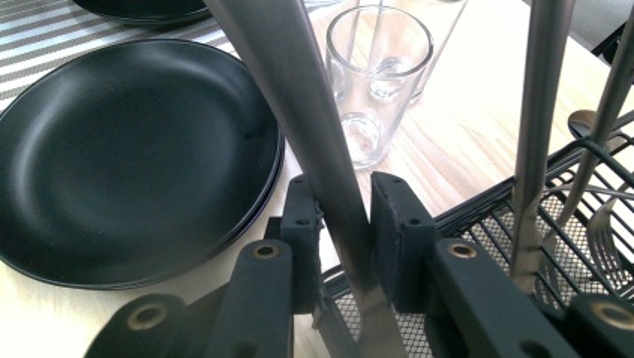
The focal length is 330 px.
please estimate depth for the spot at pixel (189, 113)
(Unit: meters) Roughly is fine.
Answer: approx. 0.27 meters
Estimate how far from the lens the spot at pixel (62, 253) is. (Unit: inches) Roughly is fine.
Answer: approx. 8 inches
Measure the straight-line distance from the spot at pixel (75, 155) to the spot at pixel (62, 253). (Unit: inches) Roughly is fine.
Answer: approx. 3 inches
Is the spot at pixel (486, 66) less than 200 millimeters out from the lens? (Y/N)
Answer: N
